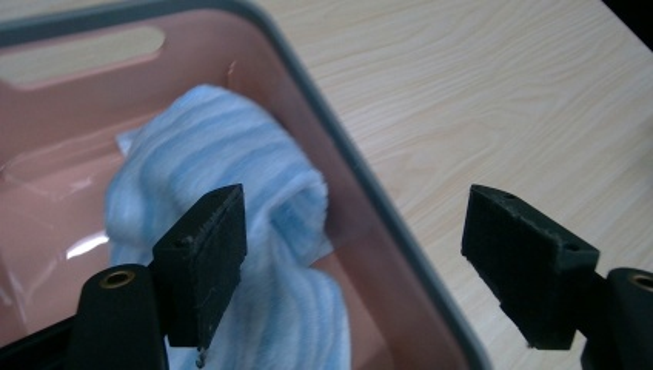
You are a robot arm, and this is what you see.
Depth of the spot at pixel <165, 51> from the viewer in cm?
20.5 cm or so.
please estimate depth for the spot at pixel <156, 145>
Measure in cm.
It's 16.4 cm away.
Depth estimate for the spot at pixel <398, 20>, please. Measure in cm.
Maybe 35.3 cm.
Compare the spot at pixel <398, 321> with the spot at pixel <231, 74>: which one is closer to the camera?
The spot at pixel <398, 321> is the nearer one.
